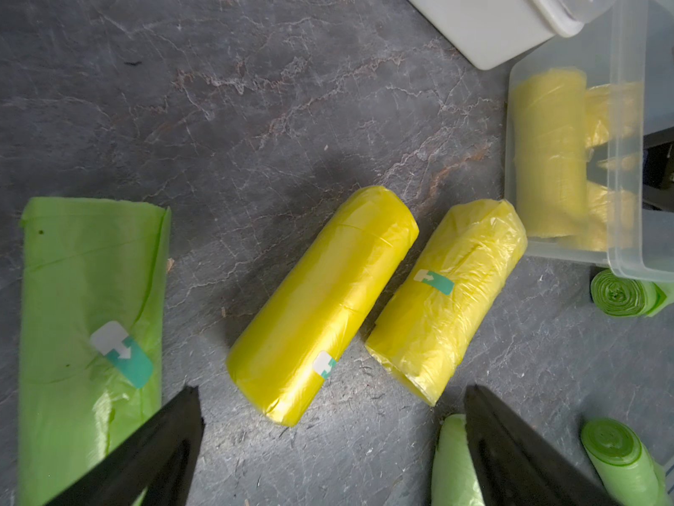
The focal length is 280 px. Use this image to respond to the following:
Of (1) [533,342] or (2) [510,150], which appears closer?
(2) [510,150]

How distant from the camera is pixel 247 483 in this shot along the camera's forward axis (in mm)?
179

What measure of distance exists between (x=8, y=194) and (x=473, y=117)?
318mm

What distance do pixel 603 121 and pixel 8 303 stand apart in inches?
14.45

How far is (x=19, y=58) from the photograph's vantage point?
127 mm

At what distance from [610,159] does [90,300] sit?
0.989 feet

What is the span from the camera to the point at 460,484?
8.51 inches

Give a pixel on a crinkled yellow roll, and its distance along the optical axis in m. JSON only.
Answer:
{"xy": [446, 298], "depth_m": 0.185}

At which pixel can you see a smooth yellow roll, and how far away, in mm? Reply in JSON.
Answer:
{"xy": [322, 302], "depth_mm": 150}

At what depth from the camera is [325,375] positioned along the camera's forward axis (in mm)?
150

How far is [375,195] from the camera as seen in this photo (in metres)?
0.167

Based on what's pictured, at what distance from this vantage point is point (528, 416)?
0.300 meters

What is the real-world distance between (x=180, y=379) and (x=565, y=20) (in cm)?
32.3

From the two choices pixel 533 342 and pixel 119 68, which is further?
pixel 533 342

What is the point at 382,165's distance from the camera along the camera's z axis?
21.6cm

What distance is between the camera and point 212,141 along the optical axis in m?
0.164

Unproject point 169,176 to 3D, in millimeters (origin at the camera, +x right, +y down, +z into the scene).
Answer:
(-94, -41, 155)

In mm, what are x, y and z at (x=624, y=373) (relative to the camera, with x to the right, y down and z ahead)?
(376, 148, 385)
